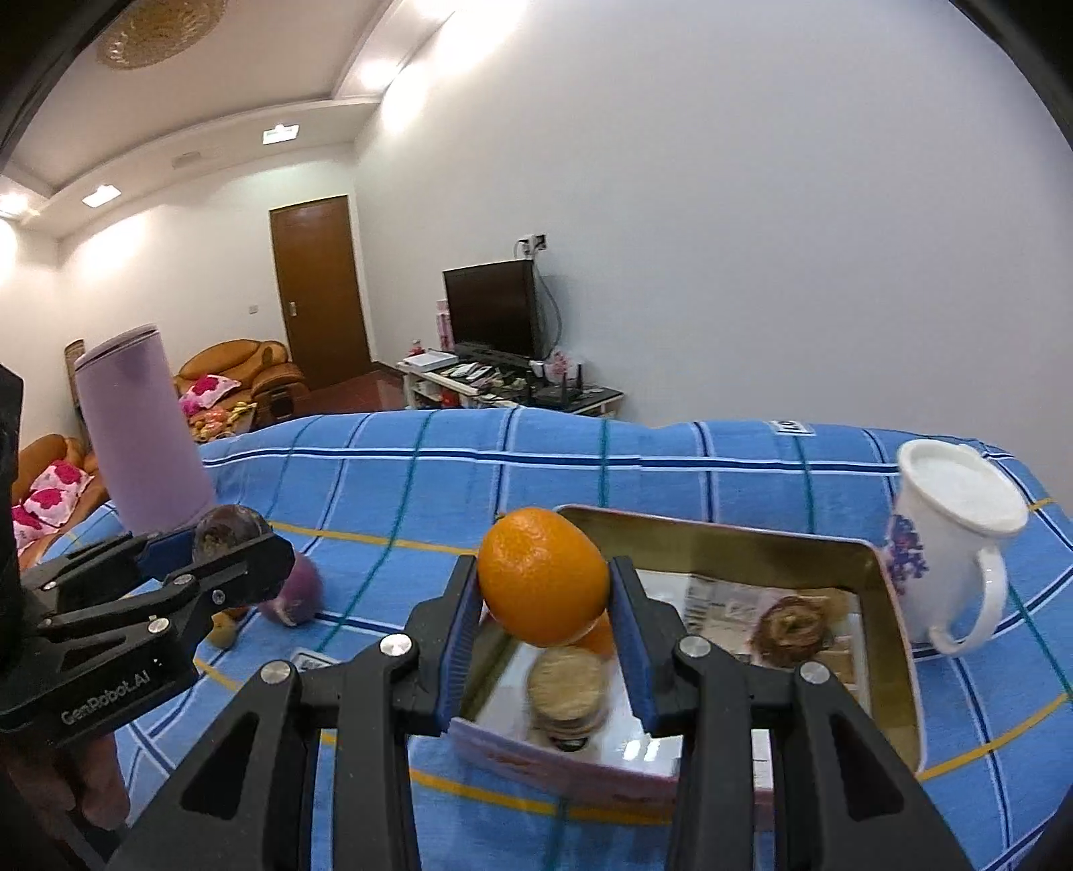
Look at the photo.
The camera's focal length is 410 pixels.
Is the width of the orange at (545, 585) above 20 millimeters? Answer yes or no.
Answer:
Yes
closest to cam between the dark TV at (493, 297) and the orange at (545, 585)?
Answer:
The orange
